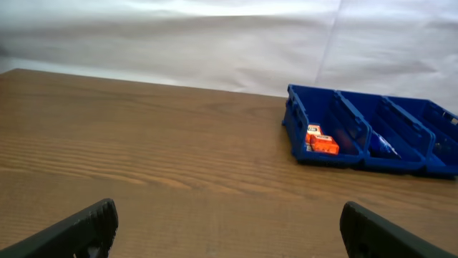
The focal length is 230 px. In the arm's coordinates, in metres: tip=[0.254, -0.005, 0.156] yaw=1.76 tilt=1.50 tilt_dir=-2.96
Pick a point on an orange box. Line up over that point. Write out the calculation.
Orange box: pixel (323, 143)
Spot straight below the gripper: below the image
Offset right in the image ≈ 0.159 m
Offset up in the image ≈ 0.254 m
Image right, in the arm's axes = (cos(yaw), sin(yaw)) = (cos(1.76), sin(1.76)) = (-0.188, 0.982)
Image up, in the arm's axes = (-sin(yaw), cos(yaw)) = (-0.982, -0.188)
Move = offset right × image right + offset up × image up = 0.159 × (-0.188, 0.982) + 0.254 × (-0.982, -0.188) = (-0.279, 0.108) m
New position = tip + move = (0.254, -0.005) + (-0.279, 0.108) = (-0.025, 0.103) m
Distance to move = √((-0.279)² + 0.108²) = 0.299 m
Already lined up (within 0.02 m)? 0.299 ≥ 0.02, so no
